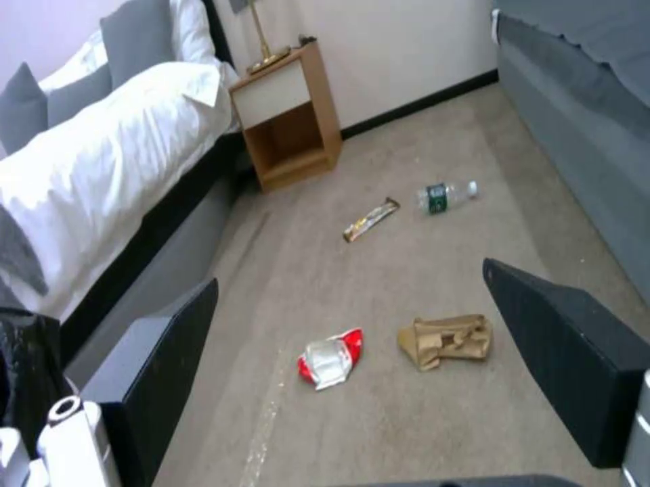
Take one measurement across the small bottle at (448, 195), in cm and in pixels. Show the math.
Actual size: about 17.5 cm
Edge pixels: (418, 203), (477, 188)
Size in pixels = sqrt((477 - 418)^2 + (203 - 188)^2) = 61 px
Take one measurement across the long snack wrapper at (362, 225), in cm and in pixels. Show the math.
Actual size: about 21.1 cm
Edge pixels: (344, 239), (395, 201)
Size in pixels = sqrt((395 - 344)^2 + (239 - 201)^2) = 64 px
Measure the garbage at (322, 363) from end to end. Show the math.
Actual size: about 14.6 cm
Edge pixels: (298, 372), (361, 351)
Size in pixels = sqrt((361 - 298)^2 + (372 - 351)^2) = 66 px
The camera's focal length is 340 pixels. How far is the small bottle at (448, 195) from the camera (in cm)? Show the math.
Depth = focal length * actual size / size in pixels = 340 * 17.5 / 61 = 97.5 cm
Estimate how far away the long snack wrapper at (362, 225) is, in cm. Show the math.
Depth = focal length * actual size / size in pixels = 340 * 21.1 / 64 = 112.1 cm
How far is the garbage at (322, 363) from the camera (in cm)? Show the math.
Depth = focal length * actual size / size in pixels = 340 * 14.6 / 66 = 75.2 cm
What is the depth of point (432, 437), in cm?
56.1
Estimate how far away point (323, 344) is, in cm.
74.6
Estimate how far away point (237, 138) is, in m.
1.790
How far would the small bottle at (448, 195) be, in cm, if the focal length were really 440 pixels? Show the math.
Depth = focal length * actual size / size in pixels = 440 * 17.5 / 61 = 126.2 cm
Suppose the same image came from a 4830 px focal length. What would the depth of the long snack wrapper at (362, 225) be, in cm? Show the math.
Depth = focal length * actual size / size in pixels = 4830 * 21.1 / 64 = 1592.4 cm
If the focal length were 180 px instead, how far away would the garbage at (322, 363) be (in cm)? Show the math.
Depth = focal length * actual size / size in pixels = 180 * 14.6 / 66 = 39.8 cm
